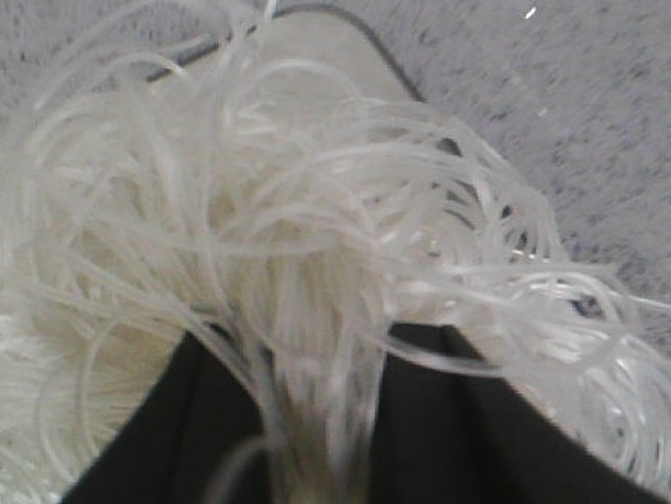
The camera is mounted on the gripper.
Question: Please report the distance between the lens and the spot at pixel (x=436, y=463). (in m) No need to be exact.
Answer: 0.09

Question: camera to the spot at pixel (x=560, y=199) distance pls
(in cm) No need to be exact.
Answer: 26

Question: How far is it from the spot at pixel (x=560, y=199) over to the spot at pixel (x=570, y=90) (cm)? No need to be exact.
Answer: 4

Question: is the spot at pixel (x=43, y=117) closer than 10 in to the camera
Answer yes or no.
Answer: Yes

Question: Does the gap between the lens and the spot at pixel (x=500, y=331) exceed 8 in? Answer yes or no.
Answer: No

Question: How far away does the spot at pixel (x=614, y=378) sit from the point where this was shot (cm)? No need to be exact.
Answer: 17

